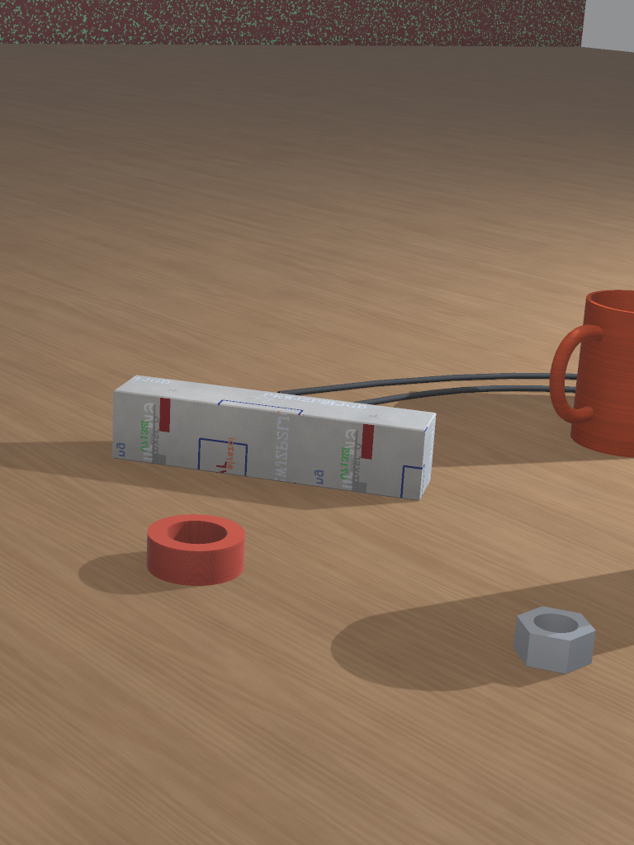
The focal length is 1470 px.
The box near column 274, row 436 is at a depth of 88.7 cm.
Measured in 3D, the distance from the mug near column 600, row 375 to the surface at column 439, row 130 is 192.0 cm.
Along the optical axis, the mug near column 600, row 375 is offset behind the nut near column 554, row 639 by 30.4 cm.
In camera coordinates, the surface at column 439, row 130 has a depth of 281.8 cm.
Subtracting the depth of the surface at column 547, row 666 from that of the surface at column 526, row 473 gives 26.3 cm.
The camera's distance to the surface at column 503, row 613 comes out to 73.1 cm.
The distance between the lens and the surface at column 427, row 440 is 87.5 cm.
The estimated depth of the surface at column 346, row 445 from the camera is 87.7 cm.
